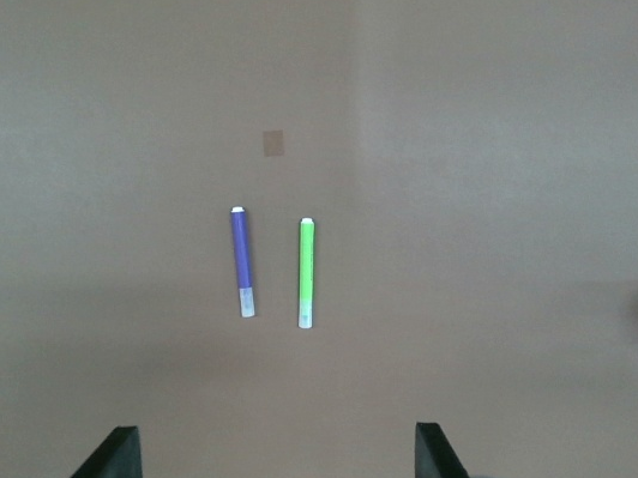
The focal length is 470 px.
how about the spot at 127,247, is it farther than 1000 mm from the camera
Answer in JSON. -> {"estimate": false}
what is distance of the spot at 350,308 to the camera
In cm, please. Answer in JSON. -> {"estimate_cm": 56.8}
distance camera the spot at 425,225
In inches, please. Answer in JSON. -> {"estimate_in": 22.3}
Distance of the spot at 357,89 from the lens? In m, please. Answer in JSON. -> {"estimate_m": 0.557}
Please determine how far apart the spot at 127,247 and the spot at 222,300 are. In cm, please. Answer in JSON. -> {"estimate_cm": 13.1}
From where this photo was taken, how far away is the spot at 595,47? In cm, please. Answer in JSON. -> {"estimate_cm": 56.3}
